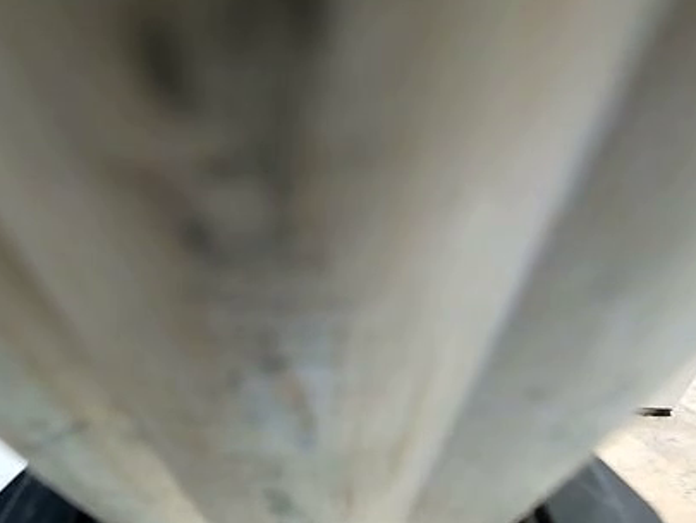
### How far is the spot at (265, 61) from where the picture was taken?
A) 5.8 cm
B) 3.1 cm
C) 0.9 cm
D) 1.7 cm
B

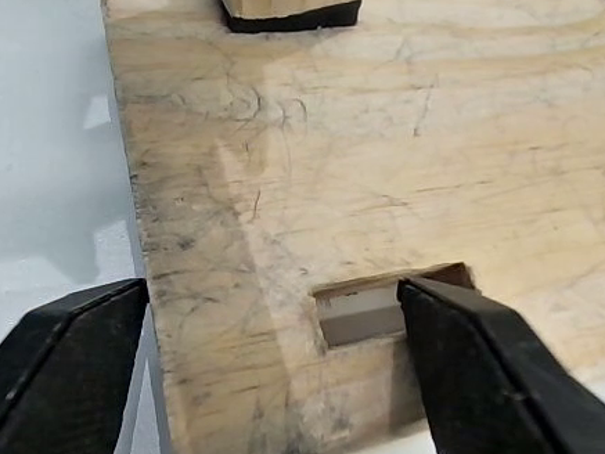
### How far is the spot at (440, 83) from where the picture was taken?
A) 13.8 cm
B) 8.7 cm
A

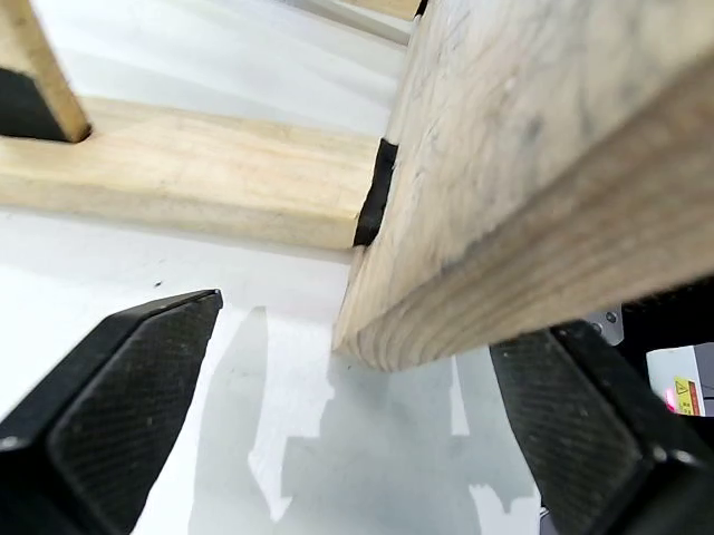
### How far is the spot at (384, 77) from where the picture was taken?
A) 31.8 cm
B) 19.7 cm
B

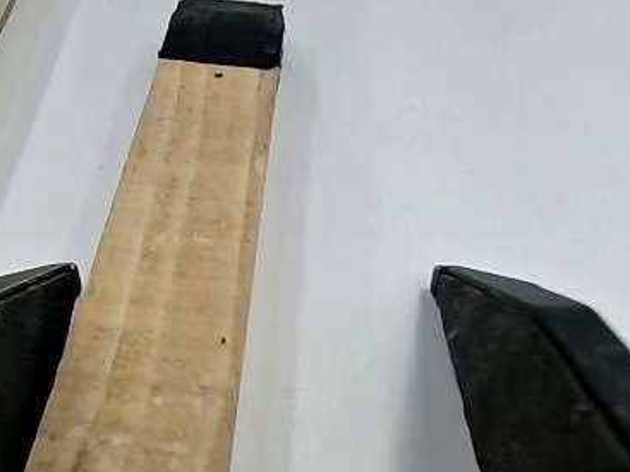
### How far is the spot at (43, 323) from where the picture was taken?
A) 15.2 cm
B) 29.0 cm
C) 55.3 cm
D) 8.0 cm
D

